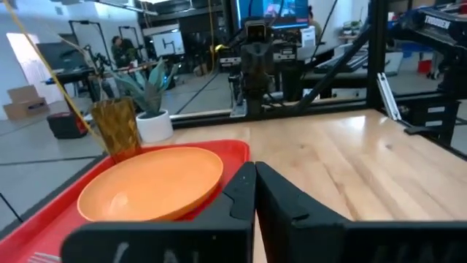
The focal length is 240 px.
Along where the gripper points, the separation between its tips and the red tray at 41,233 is 20.4 cm.
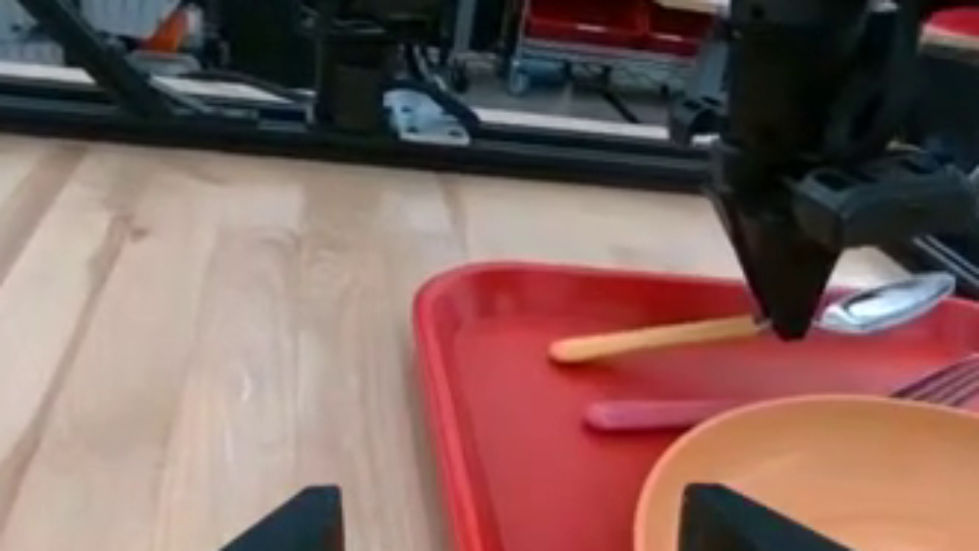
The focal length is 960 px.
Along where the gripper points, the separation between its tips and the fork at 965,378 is 34.4 cm.
